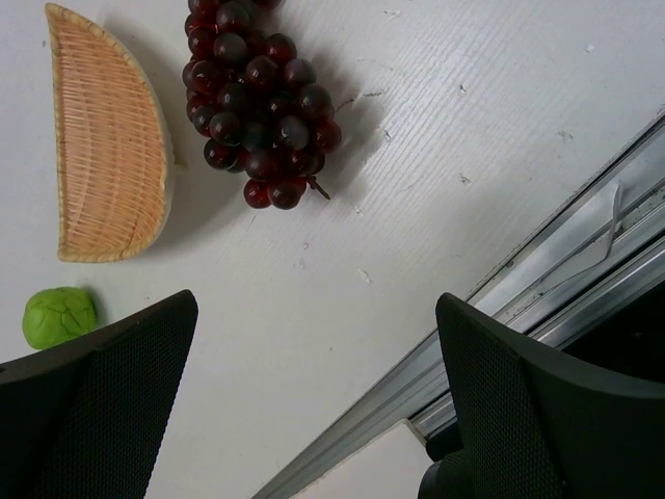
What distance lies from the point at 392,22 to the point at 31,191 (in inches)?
19.14

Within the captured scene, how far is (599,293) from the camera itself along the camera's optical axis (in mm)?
220

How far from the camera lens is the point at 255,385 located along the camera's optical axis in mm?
363

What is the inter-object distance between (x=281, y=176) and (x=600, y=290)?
19.0 cm

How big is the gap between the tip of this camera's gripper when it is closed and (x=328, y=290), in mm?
152

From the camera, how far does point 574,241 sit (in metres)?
0.225

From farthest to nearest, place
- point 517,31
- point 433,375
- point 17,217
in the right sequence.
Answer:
point 17,217, point 433,375, point 517,31

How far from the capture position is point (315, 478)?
35.2 cm

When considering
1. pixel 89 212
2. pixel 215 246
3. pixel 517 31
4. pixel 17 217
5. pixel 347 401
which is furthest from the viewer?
pixel 17 217

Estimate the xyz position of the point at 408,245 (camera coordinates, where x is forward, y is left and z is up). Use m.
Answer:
(0.262, -0.049, 0.006)

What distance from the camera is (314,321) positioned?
1.030 feet

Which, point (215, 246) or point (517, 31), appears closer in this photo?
point (517, 31)

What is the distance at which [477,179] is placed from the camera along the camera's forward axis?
9.14 inches

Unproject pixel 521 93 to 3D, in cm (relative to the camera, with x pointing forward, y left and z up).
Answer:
(21.2, -9.9, 8.6)

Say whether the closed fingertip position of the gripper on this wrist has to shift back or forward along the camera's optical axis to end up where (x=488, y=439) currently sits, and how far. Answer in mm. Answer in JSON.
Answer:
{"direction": "back", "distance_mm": 48}

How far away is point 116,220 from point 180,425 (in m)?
0.226

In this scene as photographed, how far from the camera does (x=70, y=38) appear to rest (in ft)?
1.147

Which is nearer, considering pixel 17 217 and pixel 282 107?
pixel 282 107

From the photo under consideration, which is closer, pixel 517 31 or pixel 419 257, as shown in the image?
pixel 517 31

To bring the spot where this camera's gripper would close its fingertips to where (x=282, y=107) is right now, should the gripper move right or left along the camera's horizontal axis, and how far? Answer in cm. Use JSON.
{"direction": "left", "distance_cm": 2.3}

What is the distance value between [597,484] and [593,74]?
0.653 ft

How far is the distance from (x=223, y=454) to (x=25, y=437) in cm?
38.5

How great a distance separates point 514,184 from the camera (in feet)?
0.730

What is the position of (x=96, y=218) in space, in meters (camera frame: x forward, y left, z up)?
(0.404, 0.237, 0.037)

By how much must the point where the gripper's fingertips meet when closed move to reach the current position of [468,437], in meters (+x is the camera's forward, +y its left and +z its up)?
(-0.032, -0.046, -0.036)

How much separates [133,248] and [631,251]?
1.165ft

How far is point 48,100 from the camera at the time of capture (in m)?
0.439
